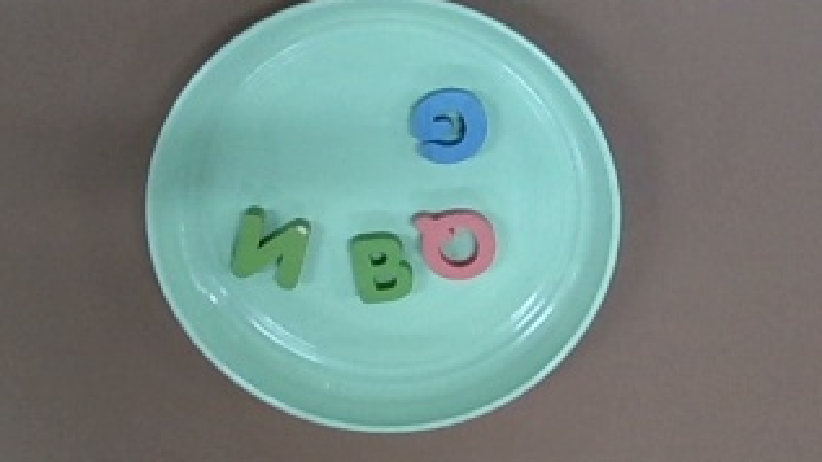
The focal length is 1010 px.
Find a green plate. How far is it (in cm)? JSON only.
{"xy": [291, 123], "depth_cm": 42.7}
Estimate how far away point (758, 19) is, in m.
0.418
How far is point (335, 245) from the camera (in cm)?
44.5
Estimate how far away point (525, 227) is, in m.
0.441
